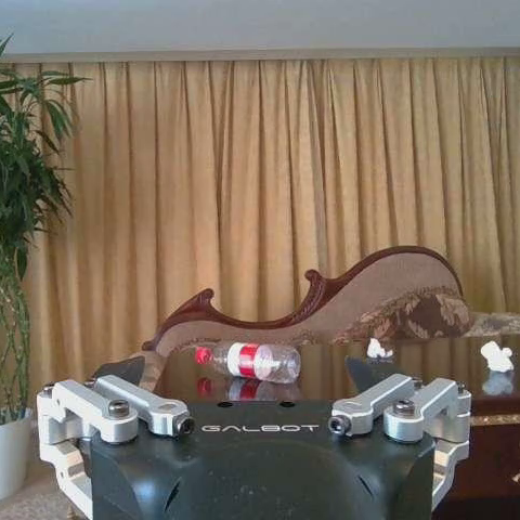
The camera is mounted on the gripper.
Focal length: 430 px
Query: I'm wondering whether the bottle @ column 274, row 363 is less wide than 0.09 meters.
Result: Yes.
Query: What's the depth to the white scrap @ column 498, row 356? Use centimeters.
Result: Approximately 74.2 centimeters.
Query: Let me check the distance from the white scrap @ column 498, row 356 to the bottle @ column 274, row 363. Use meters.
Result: Approximately 0.396 meters.
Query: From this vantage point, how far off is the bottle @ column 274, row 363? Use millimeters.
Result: Approximately 722 millimeters.
